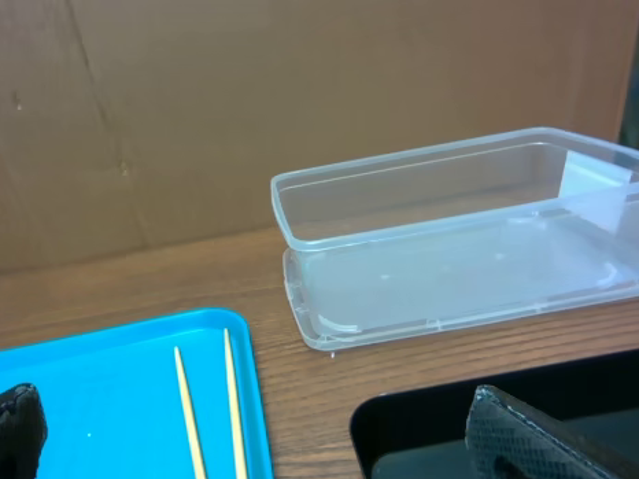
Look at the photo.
Query: Right or left: which direction should I push the black tray near (621,393) to close its gap with the photo's centre line?
Result: left
Query: To tow the black tray near (621,393) toward the nearer side edge of the picture, do you pull it right?
Result: yes
